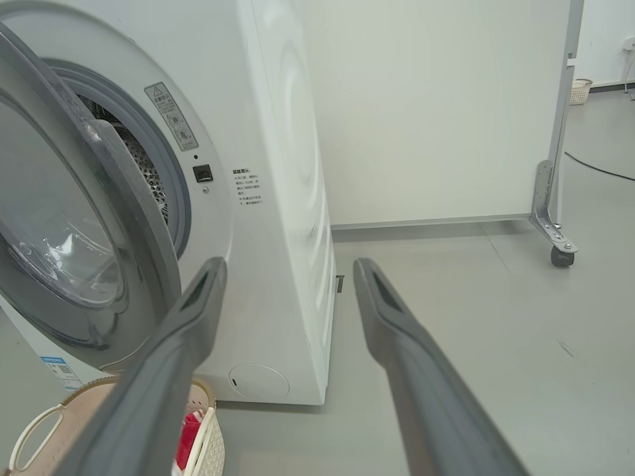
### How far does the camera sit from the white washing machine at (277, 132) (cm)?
34.7 centimetres

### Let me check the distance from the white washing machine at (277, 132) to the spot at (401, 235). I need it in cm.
75.5 centimetres

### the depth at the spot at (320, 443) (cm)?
50.5 centimetres

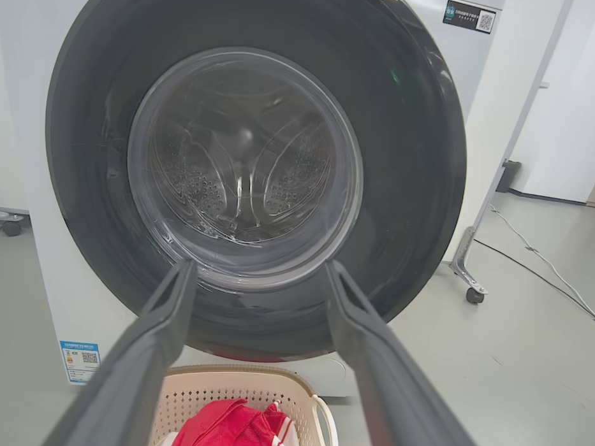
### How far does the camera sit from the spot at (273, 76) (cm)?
35.1 centimetres

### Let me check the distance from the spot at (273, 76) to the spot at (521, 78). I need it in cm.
88.1 centimetres

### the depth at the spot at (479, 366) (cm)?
80.6 centimetres

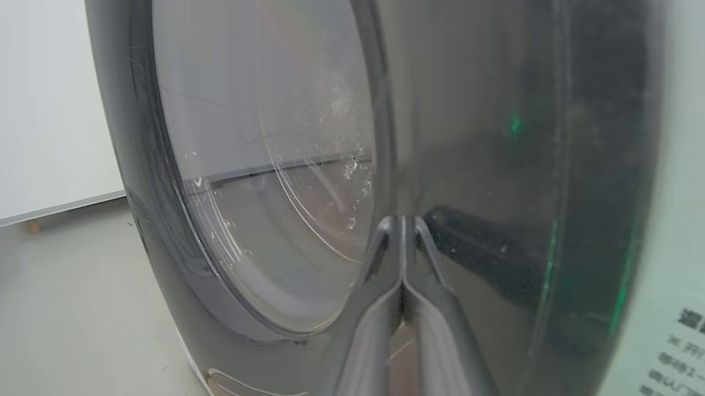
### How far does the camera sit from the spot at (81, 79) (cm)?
87.4 centimetres

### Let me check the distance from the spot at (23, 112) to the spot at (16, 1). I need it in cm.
23.0 centimetres

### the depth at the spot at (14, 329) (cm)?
62.3 centimetres

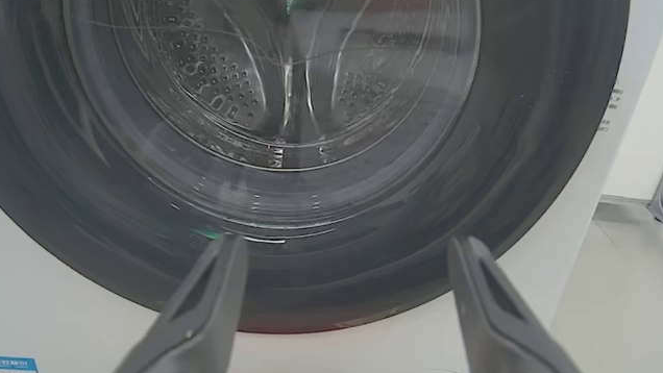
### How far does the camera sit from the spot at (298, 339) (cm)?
48.0 centimetres

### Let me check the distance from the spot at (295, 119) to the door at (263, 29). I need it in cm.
7.6 centimetres

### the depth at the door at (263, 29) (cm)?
39.1 centimetres

